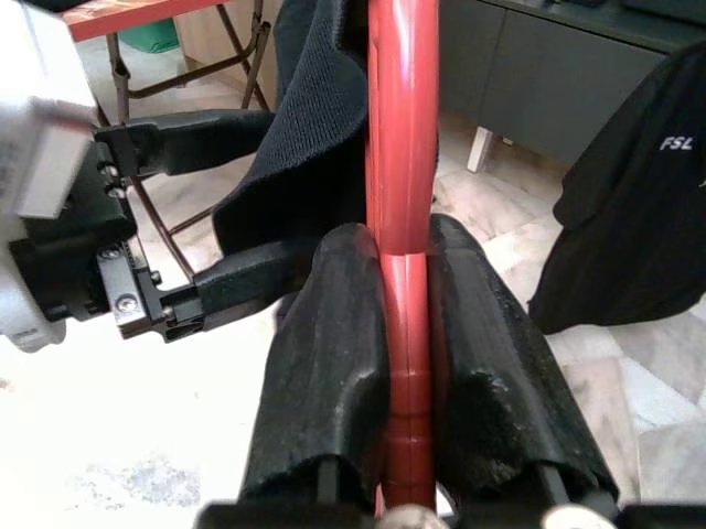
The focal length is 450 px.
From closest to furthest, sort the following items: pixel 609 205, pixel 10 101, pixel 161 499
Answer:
pixel 10 101 < pixel 609 205 < pixel 161 499

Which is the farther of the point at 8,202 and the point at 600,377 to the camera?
the point at 600,377

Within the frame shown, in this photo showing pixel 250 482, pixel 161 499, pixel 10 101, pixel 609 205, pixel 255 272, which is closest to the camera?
pixel 250 482

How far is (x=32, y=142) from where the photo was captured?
0.09 metres

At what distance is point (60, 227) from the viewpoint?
12.4 centimetres

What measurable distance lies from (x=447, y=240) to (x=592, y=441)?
38mm

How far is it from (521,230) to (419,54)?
127.9cm

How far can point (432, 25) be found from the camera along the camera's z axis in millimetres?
67

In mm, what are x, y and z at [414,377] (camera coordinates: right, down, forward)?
(10, 18, 69)

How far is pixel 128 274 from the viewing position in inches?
5.30

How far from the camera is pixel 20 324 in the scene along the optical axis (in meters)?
0.13

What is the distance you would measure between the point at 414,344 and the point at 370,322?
0.036ft

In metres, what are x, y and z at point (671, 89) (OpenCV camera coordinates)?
(0.386, -0.206, 0.533)

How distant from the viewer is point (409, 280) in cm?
7.3

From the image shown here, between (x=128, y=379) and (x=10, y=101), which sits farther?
(x=128, y=379)

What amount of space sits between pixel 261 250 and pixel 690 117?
0.63 meters

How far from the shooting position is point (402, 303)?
7.2 cm

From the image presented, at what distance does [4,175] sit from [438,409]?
96 mm

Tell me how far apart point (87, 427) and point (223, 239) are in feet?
3.08

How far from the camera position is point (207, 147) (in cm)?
18.8

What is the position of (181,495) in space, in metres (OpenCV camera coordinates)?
(-0.308, 0.425, 0.797)

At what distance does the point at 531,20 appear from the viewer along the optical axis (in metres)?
0.99

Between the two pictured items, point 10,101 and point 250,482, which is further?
point 10,101
